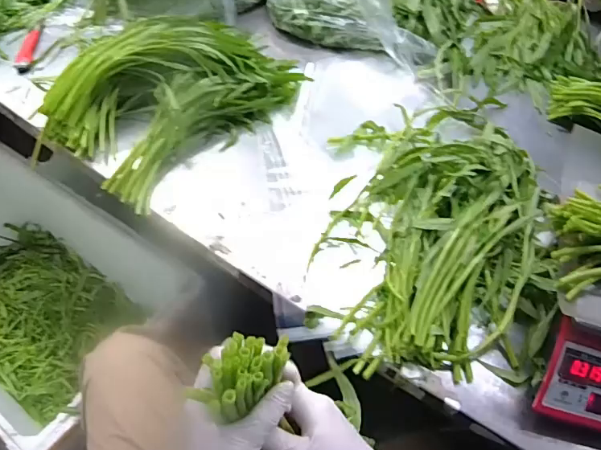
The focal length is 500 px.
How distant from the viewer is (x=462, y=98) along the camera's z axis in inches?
33.90

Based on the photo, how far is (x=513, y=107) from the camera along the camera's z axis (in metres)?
0.867

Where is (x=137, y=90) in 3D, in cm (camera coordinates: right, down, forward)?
(-26.6, -22.4, 76.6)

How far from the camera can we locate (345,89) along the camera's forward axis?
82.1cm

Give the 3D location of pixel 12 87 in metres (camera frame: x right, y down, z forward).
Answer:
(-0.563, -0.271, 0.831)

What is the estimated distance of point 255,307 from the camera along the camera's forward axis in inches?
32.07

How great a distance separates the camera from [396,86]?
867 millimetres

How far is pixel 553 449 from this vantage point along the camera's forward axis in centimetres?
51.1

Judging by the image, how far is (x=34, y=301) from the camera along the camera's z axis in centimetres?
106.5

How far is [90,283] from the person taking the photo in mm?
1124

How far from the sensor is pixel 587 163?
2.722 ft
